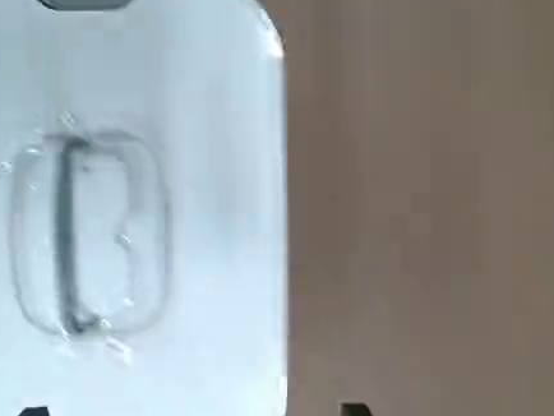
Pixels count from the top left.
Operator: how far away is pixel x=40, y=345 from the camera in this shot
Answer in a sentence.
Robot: In camera coordinates, pixel x=40, y=345 has a depth of 28.5 cm.
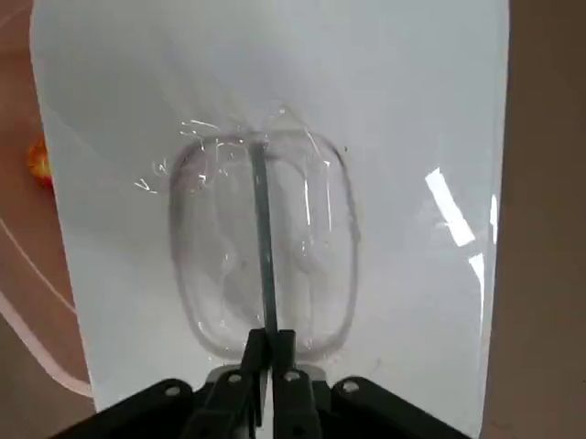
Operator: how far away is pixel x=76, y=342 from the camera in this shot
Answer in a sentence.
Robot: In camera coordinates, pixel x=76, y=342 has a depth of 28.0 cm.
